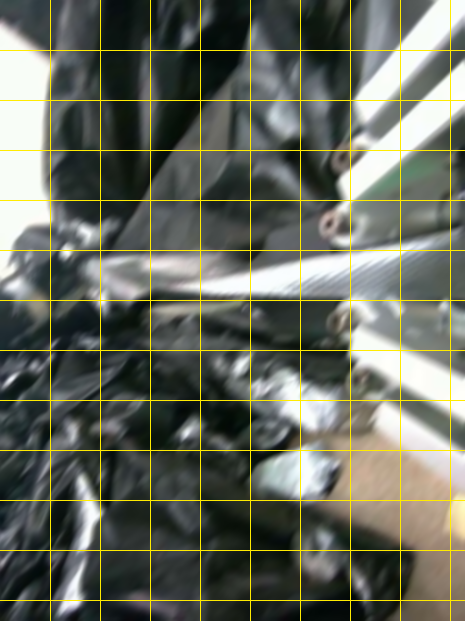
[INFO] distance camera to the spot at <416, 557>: 363 mm
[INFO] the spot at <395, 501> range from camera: 409 mm
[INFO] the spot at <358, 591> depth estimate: 334 mm
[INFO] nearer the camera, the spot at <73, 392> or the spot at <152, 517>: The spot at <152, 517>
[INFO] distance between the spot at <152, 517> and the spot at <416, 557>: 236 mm
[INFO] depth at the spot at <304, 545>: 358 mm
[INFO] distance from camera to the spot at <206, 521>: 340 mm
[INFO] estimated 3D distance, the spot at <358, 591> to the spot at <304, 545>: 55 mm
